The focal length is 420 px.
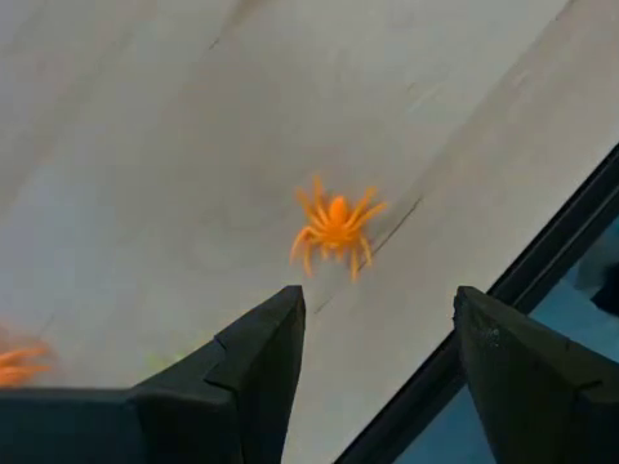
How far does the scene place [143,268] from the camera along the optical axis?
0.131 m

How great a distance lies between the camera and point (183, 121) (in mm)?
120

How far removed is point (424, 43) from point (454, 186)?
46 millimetres

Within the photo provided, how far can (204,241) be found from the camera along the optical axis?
13.1 centimetres

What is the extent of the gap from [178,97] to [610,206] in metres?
0.154

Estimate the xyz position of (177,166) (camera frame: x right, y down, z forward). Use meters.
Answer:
(-0.038, -0.019, 0.124)

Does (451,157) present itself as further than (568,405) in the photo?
Yes

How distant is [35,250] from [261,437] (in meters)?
0.094

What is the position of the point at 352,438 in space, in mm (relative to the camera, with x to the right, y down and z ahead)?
(17, 82, 164)

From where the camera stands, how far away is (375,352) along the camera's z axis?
153 millimetres

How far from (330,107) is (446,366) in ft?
0.353

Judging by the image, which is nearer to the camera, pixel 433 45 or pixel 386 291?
pixel 433 45

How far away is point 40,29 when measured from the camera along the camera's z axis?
0.359 feet

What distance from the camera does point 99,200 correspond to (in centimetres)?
12.4

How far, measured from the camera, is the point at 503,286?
5.95 inches

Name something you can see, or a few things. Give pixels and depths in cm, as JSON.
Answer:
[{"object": "orange spider", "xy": [335, 230], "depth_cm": 13.5}]

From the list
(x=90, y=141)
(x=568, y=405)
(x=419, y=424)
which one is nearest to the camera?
(x=568, y=405)

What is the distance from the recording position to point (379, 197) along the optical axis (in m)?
0.135
